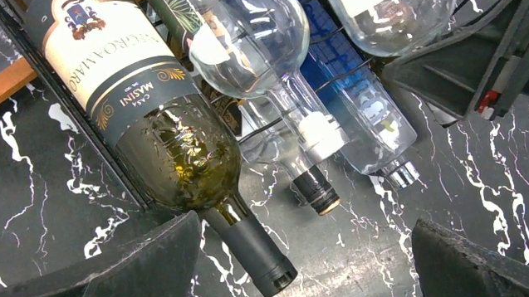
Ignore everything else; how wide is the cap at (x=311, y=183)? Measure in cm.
2.9 cm

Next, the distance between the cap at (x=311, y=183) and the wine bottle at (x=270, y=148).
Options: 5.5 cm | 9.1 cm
5.5 cm

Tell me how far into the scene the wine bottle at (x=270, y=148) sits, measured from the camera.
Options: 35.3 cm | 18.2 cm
35.3 cm

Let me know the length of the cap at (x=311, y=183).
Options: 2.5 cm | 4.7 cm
4.7 cm

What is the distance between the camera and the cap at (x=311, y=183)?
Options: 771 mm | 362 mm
362 mm

